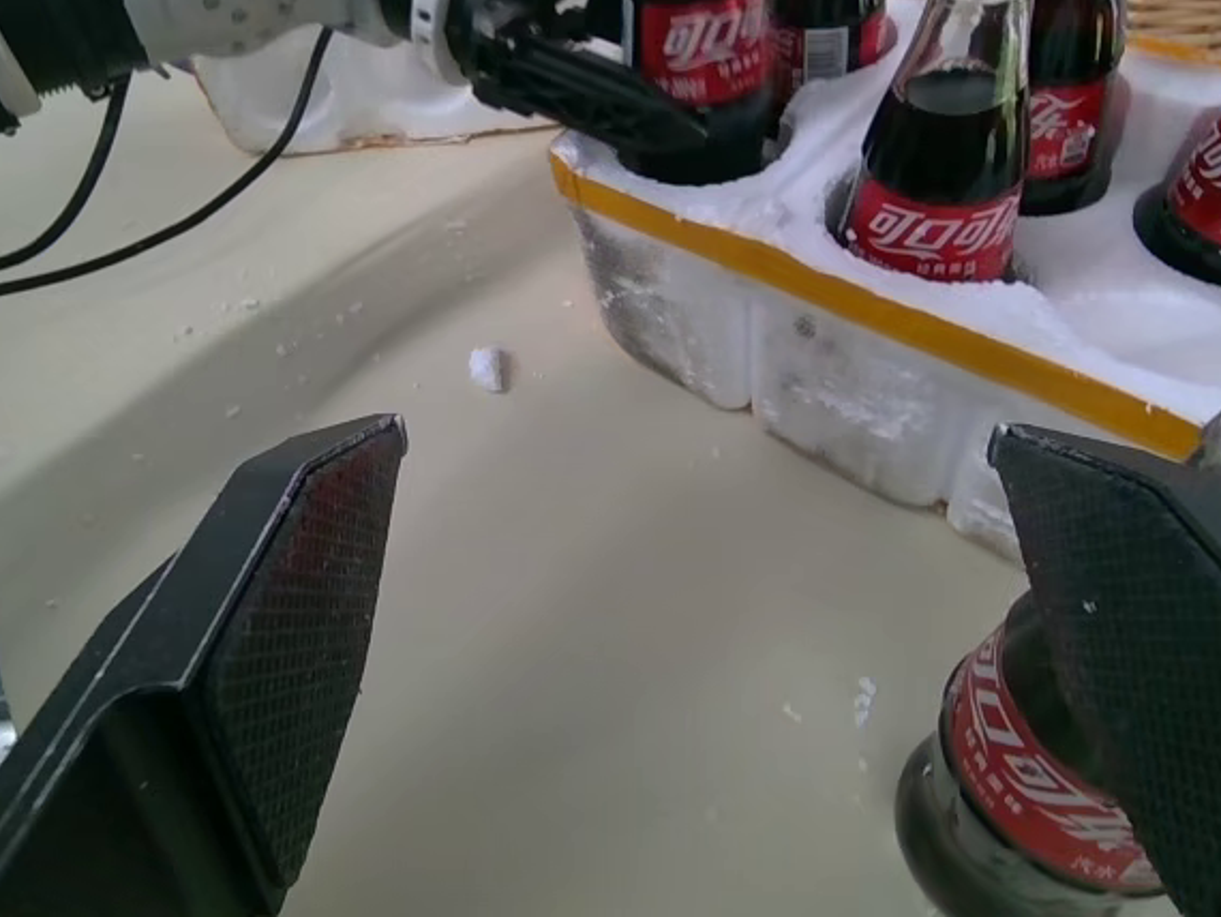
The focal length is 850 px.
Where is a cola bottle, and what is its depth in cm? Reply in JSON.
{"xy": [697, 37], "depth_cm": 27.4}
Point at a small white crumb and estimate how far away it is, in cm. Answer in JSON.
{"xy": [487, 361], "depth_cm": 38.4}
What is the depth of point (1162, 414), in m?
0.199
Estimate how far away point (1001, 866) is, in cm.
18.0
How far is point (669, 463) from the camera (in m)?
0.342
